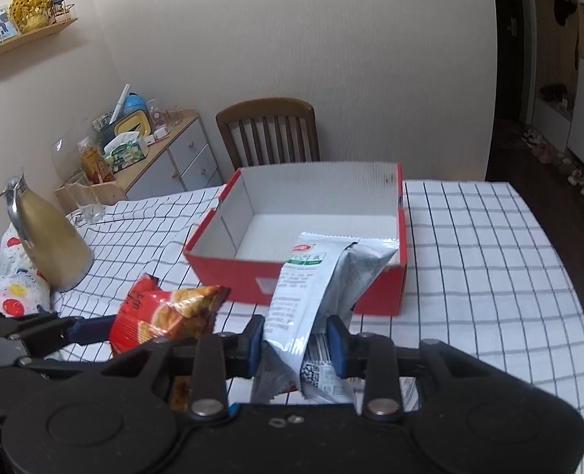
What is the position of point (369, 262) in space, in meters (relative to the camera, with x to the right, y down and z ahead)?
(0.037, 0.012, 0.140)

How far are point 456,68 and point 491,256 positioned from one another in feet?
3.007

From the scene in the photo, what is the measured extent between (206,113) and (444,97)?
1.010 metres

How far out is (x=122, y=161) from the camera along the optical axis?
35.64 inches

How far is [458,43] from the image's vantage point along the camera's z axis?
2.710 feet

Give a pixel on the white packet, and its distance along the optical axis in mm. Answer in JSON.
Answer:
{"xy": [308, 295], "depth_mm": 126}

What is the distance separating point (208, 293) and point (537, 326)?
411 millimetres

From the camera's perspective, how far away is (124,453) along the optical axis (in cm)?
3.6

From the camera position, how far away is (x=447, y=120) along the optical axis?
41.94 inches

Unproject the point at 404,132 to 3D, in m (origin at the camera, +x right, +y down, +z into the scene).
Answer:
(0.471, -0.446, 1.147)

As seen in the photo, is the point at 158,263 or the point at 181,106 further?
the point at 181,106

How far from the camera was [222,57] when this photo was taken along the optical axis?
1.028m

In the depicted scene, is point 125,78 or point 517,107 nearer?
point 125,78

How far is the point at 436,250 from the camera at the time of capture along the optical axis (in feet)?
1.417

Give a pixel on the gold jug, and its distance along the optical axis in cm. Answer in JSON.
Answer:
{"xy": [47, 239], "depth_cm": 48.0}

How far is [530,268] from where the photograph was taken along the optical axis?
1.174 ft

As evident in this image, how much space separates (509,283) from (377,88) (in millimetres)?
947

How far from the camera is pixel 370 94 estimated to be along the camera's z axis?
41.84 inches

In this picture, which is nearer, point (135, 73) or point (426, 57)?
point (426, 57)
